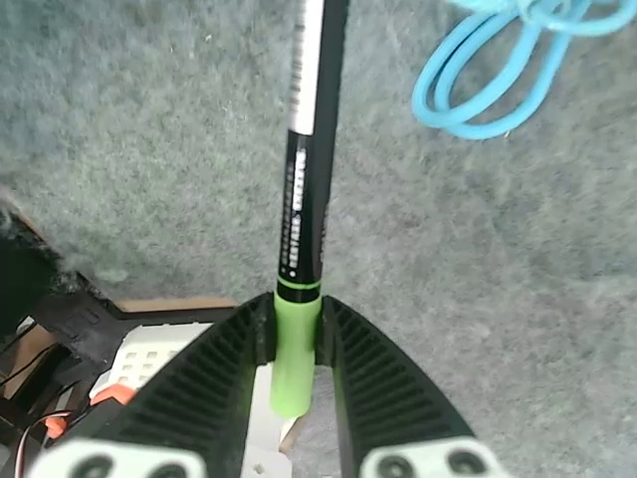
- the spot at [205, 312] z distance from camera: 235 mm.
- the spot at [514, 278]-the spot at [185, 127] closer to camera: The spot at [185, 127].
- distance the spot at [205, 312] to the spot at [514, 278]: 156 mm.
- true distance the spot at [303, 296] to the spot at [185, 127]: 107 mm.
- sensor-to-spot at [373, 316] distance: 231 mm.
- depth to the spot at [371, 424]: 86 mm.
